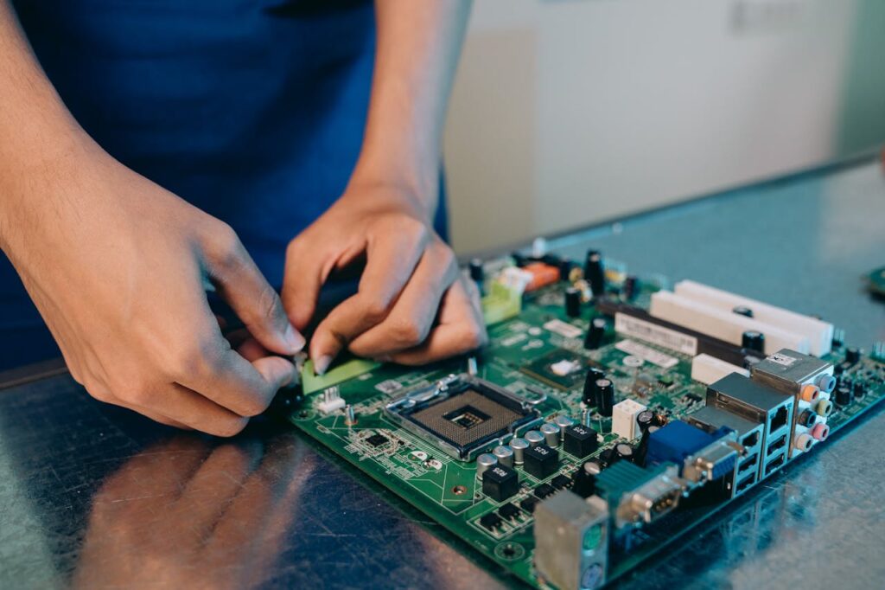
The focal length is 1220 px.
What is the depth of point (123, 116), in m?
0.587
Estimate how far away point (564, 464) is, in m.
0.441
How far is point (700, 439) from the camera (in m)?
0.414
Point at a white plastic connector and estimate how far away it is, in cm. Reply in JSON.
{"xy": [722, 323], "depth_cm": 52.4}
